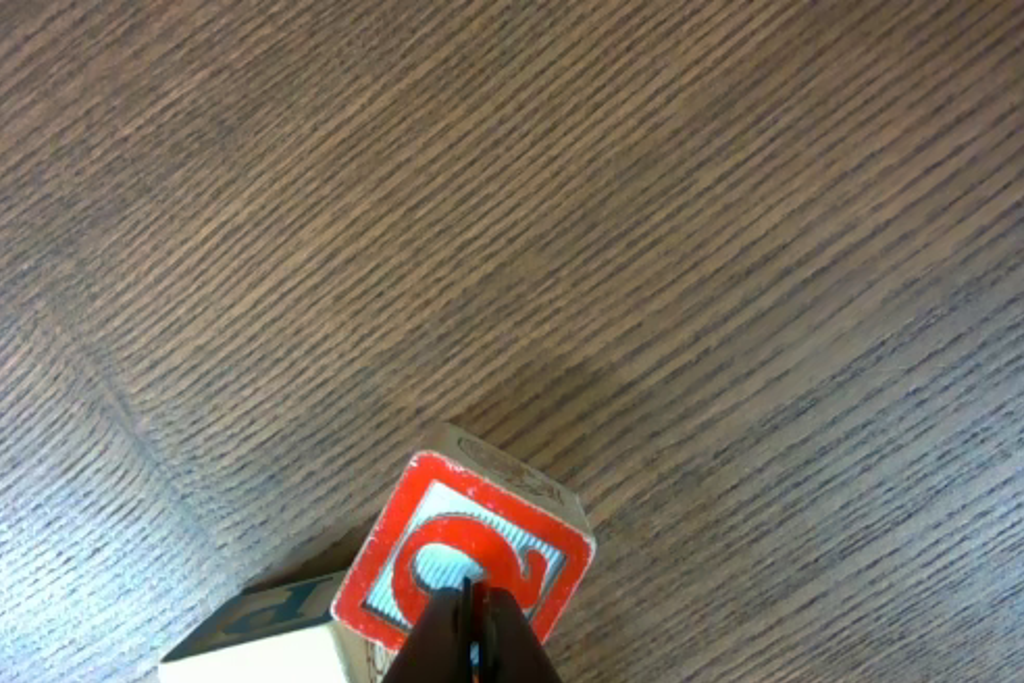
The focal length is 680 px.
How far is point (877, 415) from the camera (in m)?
0.123
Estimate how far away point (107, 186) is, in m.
0.128
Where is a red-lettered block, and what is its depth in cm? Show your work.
Position in the image: (485, 521)
Opposite edges: (382, 515), (559, 613)
Apparent size = √((559 - 382)² + (613 - 515)²) = 202 px
True size ≈ 2.9 cm
Distance = focal length · true size / apparent size = 680 · 2.9 / 202 = 9.8 cm
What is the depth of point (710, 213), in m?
0.123
